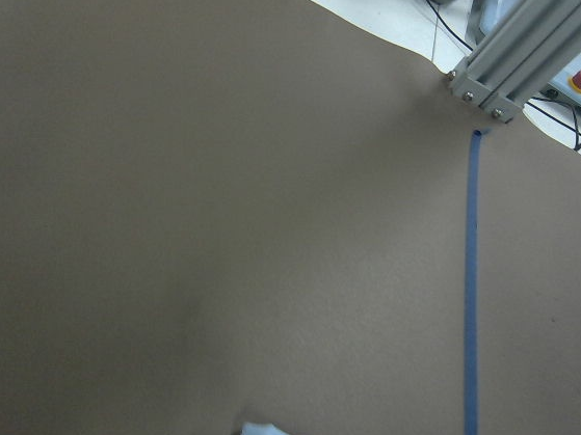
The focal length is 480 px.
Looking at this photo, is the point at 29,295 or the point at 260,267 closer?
the point at 29,295

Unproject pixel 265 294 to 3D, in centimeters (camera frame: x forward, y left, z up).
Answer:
(27.3, 1.4, -4.4)

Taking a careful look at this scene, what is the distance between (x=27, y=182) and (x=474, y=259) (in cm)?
29.5

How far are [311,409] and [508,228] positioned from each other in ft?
0.766

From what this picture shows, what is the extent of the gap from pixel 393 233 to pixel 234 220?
115 millimetres

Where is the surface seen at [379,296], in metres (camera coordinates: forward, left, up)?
(0.303, -0.056, -0.050)

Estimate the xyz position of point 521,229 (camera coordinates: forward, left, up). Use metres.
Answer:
(0.392, -0.189, -0.010)

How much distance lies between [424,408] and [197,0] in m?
0.337

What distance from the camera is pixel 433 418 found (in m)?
0.273

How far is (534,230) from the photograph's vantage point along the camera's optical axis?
15.67 inches

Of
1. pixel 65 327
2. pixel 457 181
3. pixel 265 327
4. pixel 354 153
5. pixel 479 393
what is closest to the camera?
pixel 65 327

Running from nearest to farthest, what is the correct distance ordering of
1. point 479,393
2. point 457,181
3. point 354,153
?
point 479,393 < point 354,153 < point 457,181

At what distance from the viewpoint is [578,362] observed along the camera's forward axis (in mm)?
339

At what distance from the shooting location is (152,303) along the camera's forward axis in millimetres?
247

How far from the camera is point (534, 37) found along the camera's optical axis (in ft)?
1.276

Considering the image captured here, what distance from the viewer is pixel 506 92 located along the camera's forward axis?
43.2 cm

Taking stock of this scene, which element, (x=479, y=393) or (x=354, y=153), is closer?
(x=479, y=393)

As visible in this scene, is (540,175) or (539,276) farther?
(540,175)

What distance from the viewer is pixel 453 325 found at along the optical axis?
314mm

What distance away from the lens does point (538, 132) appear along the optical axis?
1.572 feet

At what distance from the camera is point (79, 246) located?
0.816 ft

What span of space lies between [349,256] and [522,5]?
255mm

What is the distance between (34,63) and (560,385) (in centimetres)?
39.8
